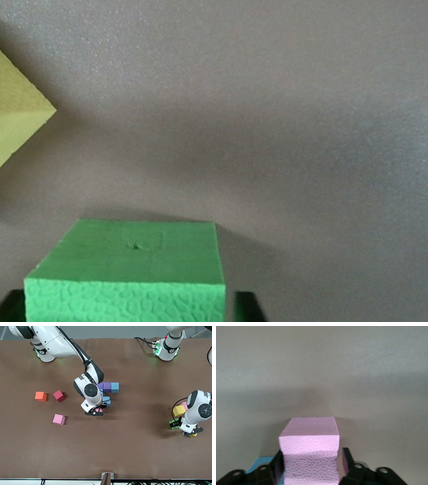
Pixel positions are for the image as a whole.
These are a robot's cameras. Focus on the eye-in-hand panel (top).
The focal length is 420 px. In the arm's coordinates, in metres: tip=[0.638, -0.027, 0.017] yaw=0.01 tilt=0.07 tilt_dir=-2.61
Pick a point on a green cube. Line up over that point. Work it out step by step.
Green cube: pixel (126, 321)
Spot straight below the gripper: (131, 320)
Gap right in the picture ~ 0.004 m
Gap up in the picture ~ 0.020 m
Picture right, in the arm's axes = (cos(yaw), sin(yaw)) = (cos(0.01), sin(0.01)) = (1.000, 0.010)
Picture up, in the arm's axes = (-sin(yaw), cos(yaw)) = (-0.010, 1.000)
Move = gap right * picture right + gap up * picture up = 0.004 * (1.000, 0.010) + 0.020 * (-0.010, 1.000) = (0.004, 0.020) m
Target = tip + move = (0.638, -0.027) + (0.004, 0.020) = (0.642, -0.007) m
Distance to move = sqrt(0.004**2 + 0.020**2) = 0.02040 m
Lined up to begin with (within 0.02 m)? 0.02040 >= 0.02, so no
